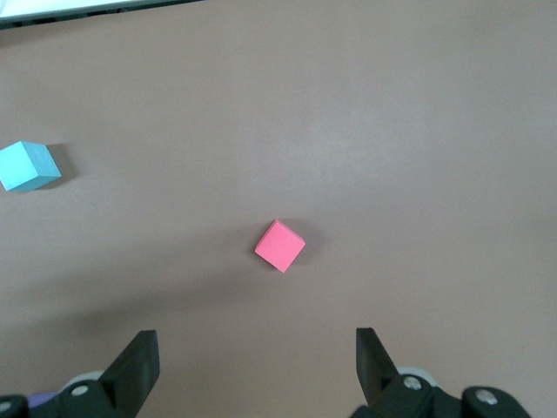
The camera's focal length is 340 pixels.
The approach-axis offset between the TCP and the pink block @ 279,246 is 38 cm.
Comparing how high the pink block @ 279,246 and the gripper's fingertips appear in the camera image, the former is higher.
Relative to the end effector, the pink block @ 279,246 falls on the right.
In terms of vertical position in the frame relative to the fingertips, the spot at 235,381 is further down.
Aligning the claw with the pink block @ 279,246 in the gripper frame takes 1 cm right and 4 cm down.
